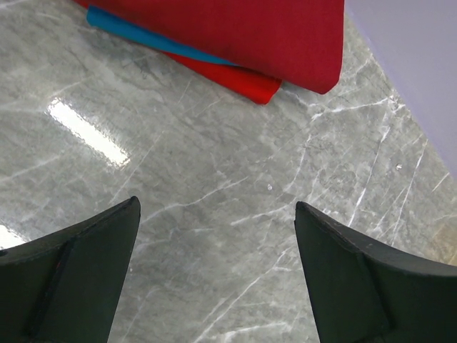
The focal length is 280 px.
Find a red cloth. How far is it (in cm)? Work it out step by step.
Location: (259, 87)
Edge pixels: (173, 59), (274, 93)
Apparent span = sqrt((274 - 173)**2 + (93 - 59)**2) = 107 px
Actual span ~ 11.5 cm
Depth = focal length * actual span / apparent span = 280 * 11.5 / 107 = 30.1 cm
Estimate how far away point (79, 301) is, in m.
0.090
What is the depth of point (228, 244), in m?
0.318
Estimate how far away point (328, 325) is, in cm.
10.0
